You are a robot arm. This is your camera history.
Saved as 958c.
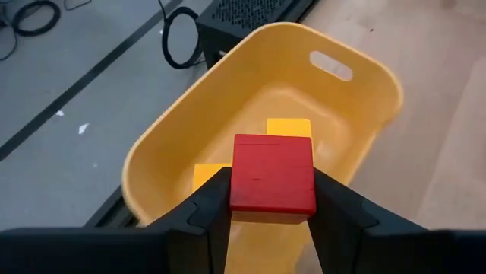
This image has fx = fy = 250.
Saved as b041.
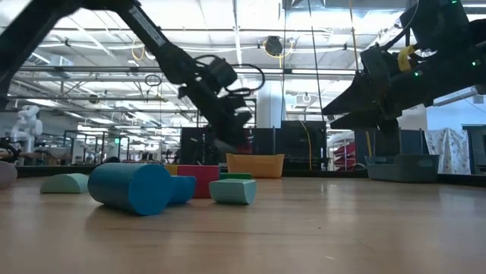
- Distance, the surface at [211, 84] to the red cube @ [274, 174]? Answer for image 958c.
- About 82 millimeters
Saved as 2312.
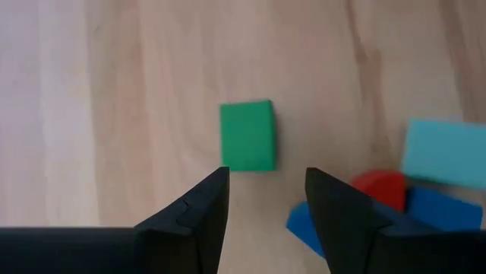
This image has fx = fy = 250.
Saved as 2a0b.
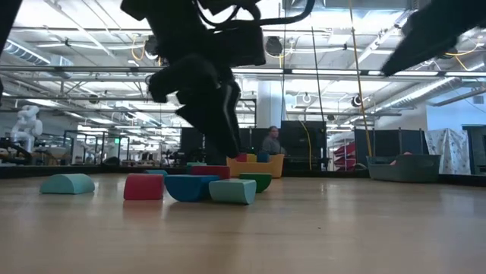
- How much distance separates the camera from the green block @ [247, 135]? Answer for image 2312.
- About 133 millimeters
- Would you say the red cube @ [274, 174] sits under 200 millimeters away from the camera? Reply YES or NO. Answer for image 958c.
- YES
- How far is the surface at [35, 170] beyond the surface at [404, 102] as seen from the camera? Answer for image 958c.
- About 866 millimeters
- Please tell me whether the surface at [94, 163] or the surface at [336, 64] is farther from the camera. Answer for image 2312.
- The surface at [94, 163]
